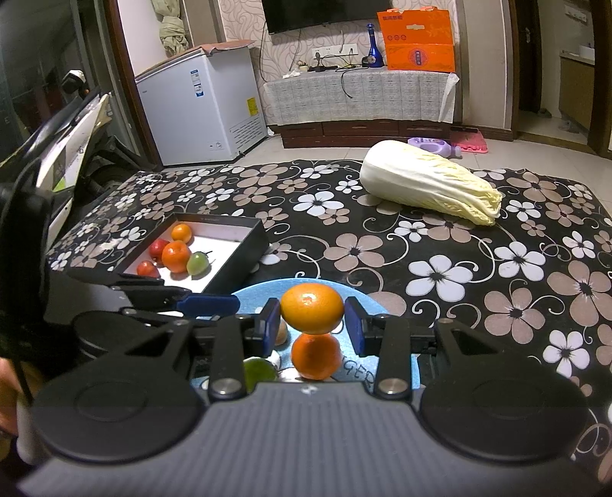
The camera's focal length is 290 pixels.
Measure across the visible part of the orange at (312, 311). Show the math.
Real span: about 2.8 cm
Edge pixels: (312, 283), (312, 334)
Span in pixels = 334 - 283 = 51 px
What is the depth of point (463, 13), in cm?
122.5
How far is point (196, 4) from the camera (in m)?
1.686
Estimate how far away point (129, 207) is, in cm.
57.8
